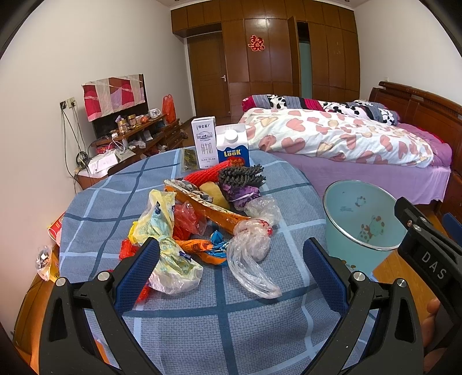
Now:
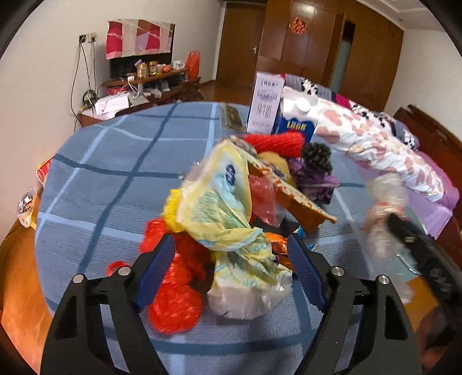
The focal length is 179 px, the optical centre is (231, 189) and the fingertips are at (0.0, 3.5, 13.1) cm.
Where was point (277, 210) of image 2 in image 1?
[207, 222]
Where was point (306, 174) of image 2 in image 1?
[234, 192]
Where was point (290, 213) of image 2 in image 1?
[215, 222]
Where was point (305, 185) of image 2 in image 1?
[234, 200]
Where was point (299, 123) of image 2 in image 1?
[233, 150]
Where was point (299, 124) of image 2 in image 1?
[233, 150]
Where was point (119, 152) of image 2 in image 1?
[109, 205]
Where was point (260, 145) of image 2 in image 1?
[200, 179]
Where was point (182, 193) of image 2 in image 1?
[136, 223]
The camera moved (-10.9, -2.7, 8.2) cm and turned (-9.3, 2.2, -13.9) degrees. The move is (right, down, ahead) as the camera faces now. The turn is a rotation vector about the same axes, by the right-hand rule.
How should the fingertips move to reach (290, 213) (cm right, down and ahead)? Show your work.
Match in image 1: (215, 222)
Lens distortion: small
With the camera's turn undone = (215, 222) rotated by (9.3, -2.2, 13.9) degrees = (204, 187)
Shift in x = 204 - 290 = -86 px
Pixels from centre = 204 - 231 = -27 px
Depth = (focal length · move right - pixels from centre · move ahead) / shift = (179 · (-10.9) - (-27) · 8.2) / (-86) = (-1951.1 - (-221.4)) / (-86) = -1729.7 / (-86) = 20.1 cm
Right of the camera ≈ 7.0 cm
Down from the camera ≈ 2.7 cm
From the fingertips = (right, down, depth) - fingertips = (7.0, 2.7, 20.1) - (0.0, 3.5, 13.1) = (7.0, -0.8, 7.0) cm
If I closed now, would that point be between the fingertips? no
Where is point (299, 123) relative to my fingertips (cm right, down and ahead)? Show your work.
Match in image 1: (233, 150)
Lens distortion: too large to triangulate
Depth ≈ 30.3 cm
Right of the camera ≈ 12.9 cm
Down from the camera ≈ -12.5 cm
From the fingertips = (right, down, depth) - fingertips = (12.9, -12.5, 30.3) - (0.0, 3.5, 13.1) = (12.9, -16.0, 17.2) cm
If I closed now, would that point be between the fingertips? no
